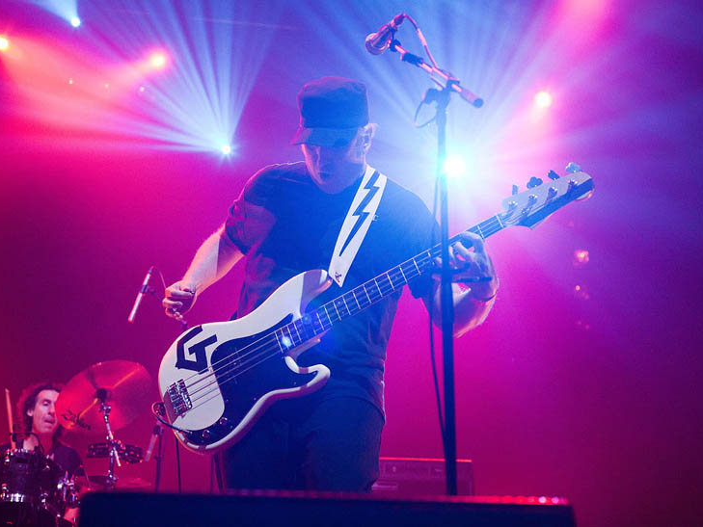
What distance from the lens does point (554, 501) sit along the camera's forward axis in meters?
1.14

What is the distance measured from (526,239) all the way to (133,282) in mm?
3978

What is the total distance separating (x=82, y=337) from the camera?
6.17 metres

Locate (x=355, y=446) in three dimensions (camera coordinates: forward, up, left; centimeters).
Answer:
(217, -67, -1)

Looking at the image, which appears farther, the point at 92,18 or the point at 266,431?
the point at 92,18

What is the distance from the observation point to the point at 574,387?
202 inches

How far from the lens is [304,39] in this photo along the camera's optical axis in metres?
6.33

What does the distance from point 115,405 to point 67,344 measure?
4.36 ft

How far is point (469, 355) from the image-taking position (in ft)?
17.9

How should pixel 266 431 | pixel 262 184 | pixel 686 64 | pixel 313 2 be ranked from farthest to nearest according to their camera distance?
pixel 313 2
pixel 686 64
pixel 262 184
pixel 266 431

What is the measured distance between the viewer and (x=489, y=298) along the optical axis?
2441mm

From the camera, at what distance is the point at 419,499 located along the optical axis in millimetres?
1157

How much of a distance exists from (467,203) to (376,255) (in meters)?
3.26

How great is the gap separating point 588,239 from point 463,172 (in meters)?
1.29

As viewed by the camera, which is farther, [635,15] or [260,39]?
[260,39]

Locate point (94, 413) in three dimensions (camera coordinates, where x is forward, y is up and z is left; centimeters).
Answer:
(519, -130, 222)

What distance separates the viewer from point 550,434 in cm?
510

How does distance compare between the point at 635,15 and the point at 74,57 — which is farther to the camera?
the point at 74,57

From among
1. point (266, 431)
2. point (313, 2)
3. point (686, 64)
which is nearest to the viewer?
point (266, 431)

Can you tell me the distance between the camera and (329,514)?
116 cm

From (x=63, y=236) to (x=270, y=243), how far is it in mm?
4468

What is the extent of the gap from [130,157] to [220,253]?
13.2 feet

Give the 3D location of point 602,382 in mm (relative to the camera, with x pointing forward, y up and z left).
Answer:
(5022, -1005, -2107)
